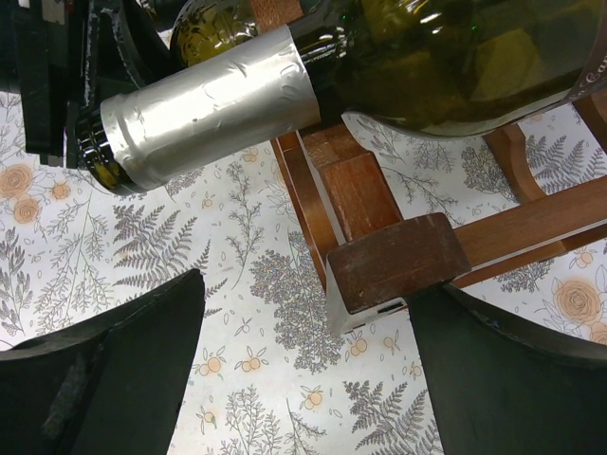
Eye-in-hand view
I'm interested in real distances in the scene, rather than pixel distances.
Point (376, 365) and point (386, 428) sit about 51 mm from each other.
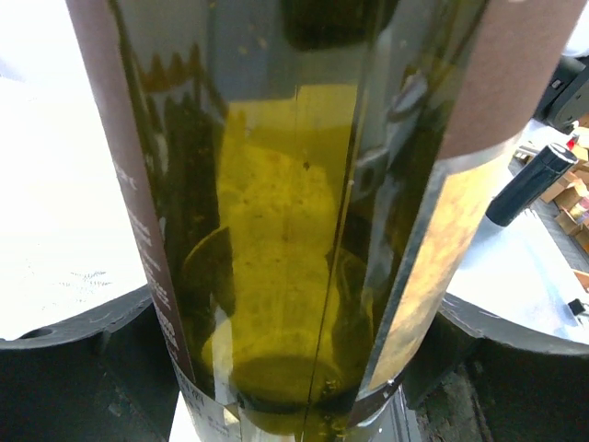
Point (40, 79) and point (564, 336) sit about 1148 mm from each other.
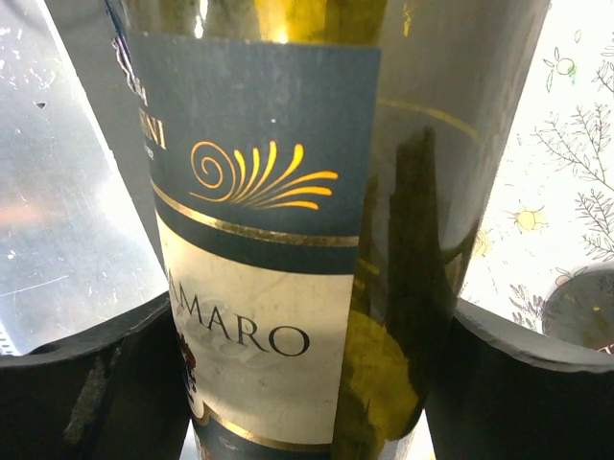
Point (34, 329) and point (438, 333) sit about 583 mm from each other.
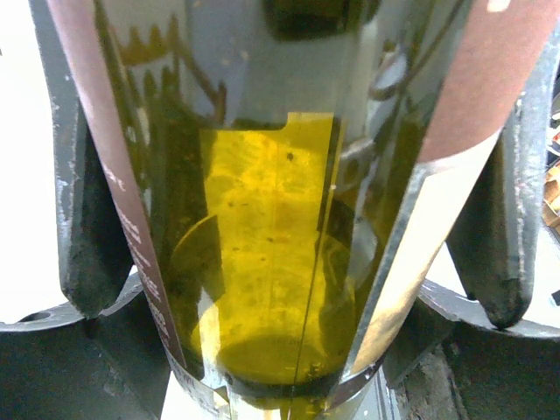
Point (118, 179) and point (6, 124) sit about 666 mm from each other.
